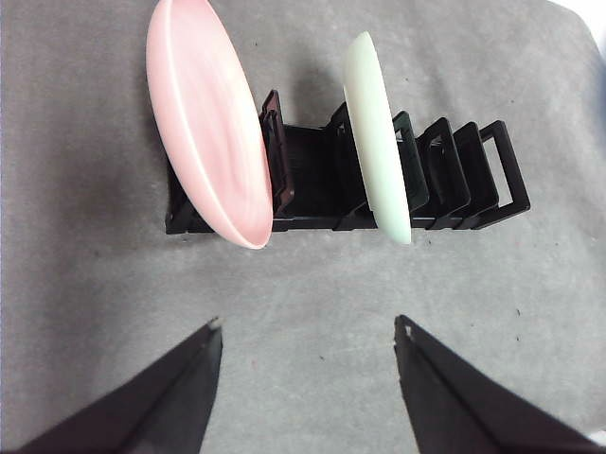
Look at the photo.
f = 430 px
In this image, the pink plate at (x=208, y=124) sits on the gripper's left.
Measured left/right from the fingertips, the pale green plate at (x=377, y=142) sits 5.1 cm right.
Horizontally, the black dish rack at (x=446, y=175) is offset from the gripper to the right.
